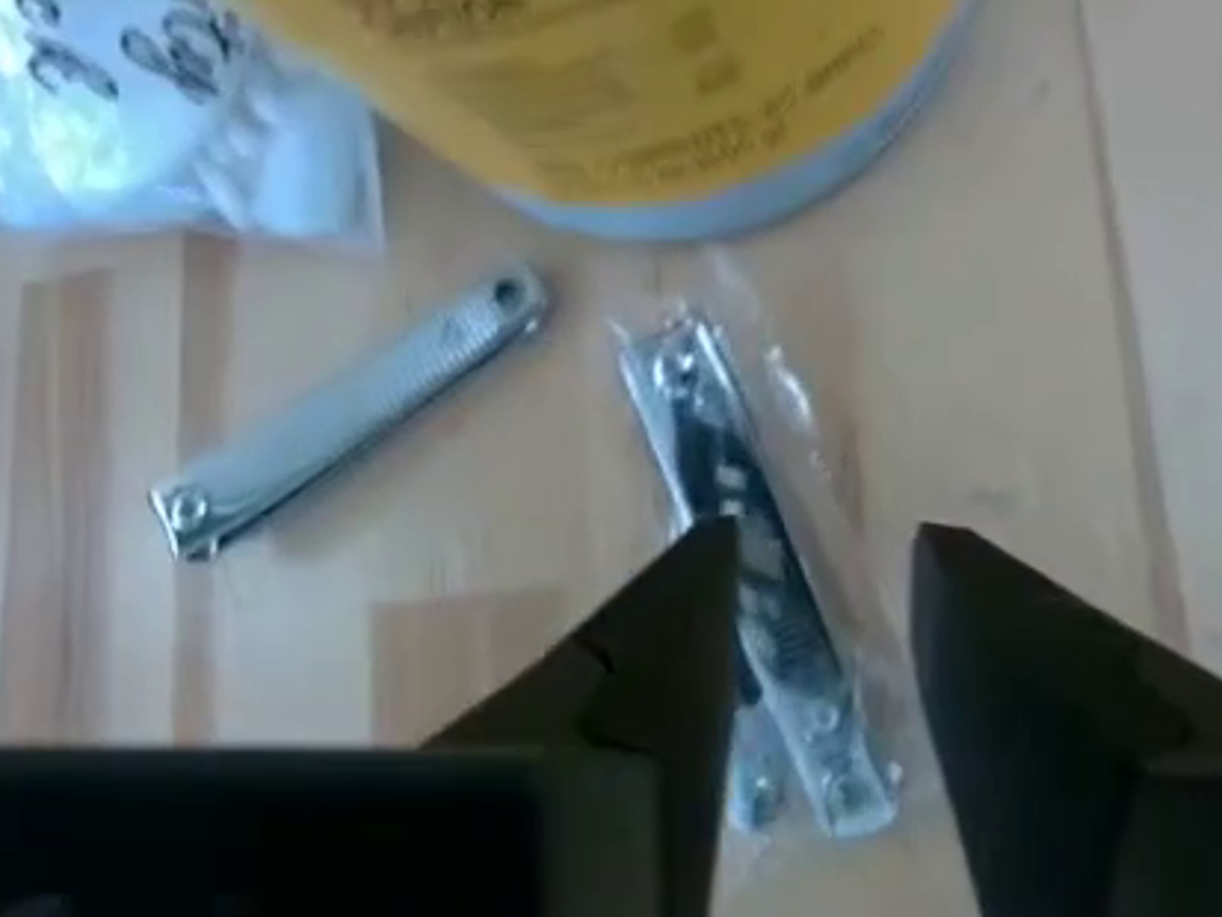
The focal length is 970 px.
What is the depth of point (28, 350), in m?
0.20
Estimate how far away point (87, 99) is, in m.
0.17
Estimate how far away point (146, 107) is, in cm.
17.2
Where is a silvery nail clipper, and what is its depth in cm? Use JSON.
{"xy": [303, 445], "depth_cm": 17.1}
